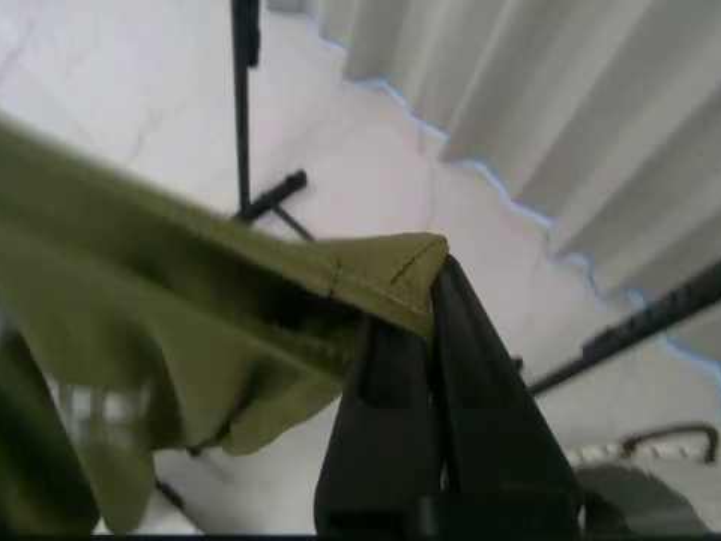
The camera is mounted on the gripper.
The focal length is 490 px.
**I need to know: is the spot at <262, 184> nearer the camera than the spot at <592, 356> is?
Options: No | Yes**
No

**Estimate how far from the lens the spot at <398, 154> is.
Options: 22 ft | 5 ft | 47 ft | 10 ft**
5 ft

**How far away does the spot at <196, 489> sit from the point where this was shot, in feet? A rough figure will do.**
3 ft.

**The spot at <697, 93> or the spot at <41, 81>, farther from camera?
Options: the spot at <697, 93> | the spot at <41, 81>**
the spot at <41, 81>

